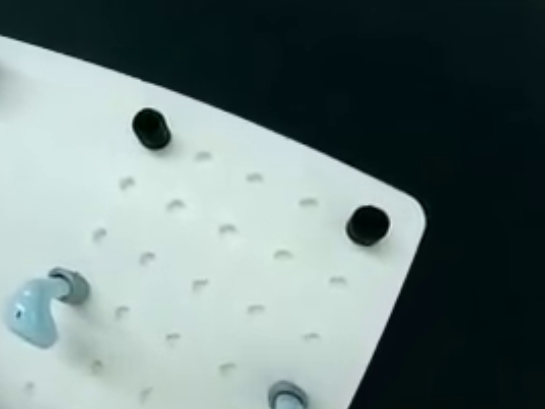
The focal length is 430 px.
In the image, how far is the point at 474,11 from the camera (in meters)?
0.188

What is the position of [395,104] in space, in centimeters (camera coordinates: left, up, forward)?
(-4.9, 4.1, 16.7)

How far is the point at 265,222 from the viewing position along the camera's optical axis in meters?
0.143

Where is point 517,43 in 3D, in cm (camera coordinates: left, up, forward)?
(-12.3, 8.7, 18.3)

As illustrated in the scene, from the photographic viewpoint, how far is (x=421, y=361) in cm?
13.7

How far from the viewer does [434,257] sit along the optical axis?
0.148 metres

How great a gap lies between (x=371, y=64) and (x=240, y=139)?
0.221ft

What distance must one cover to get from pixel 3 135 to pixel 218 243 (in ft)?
0.339

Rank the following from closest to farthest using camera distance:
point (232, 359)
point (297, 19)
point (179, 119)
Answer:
1. point (232, 359)
2. point (179, 119)
3. point (297, 19)

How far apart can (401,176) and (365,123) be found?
0.99 inches

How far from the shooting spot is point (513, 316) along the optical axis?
0.467 feet

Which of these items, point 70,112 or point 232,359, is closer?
point 232,359

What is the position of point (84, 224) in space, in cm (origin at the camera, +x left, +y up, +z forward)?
(6.6, -0.6, 14.1)

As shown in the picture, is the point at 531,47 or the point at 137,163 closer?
the point at 137,163

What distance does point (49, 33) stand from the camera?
0.176m

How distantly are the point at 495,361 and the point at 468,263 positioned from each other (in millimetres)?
39

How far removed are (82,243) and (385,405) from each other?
0.391 ft

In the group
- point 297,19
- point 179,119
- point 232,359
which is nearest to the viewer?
point 232,359

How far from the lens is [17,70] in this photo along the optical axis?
6.32 inches

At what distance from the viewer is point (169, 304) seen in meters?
0.133

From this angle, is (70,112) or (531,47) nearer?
(70,112)

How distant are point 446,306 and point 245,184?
8.4 centimetres

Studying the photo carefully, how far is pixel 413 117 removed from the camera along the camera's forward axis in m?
0.165
